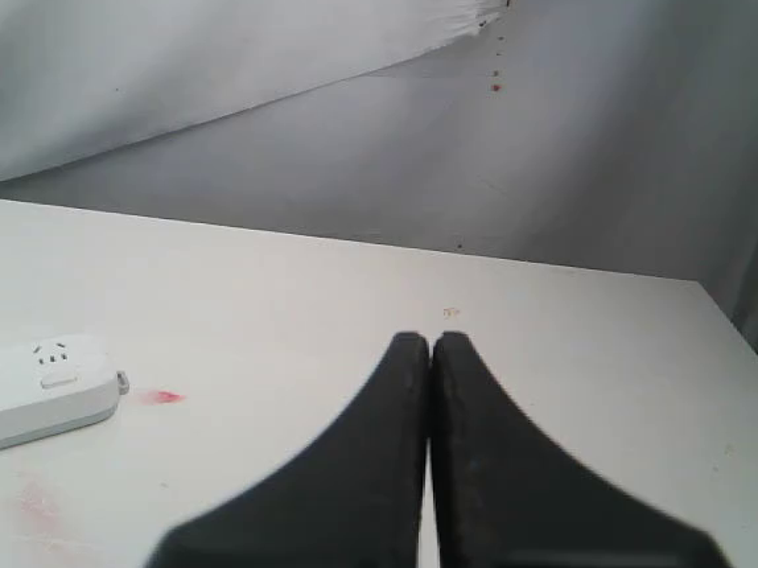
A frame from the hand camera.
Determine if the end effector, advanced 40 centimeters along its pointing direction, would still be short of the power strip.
No

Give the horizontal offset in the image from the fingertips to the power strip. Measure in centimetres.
21.9 to the left

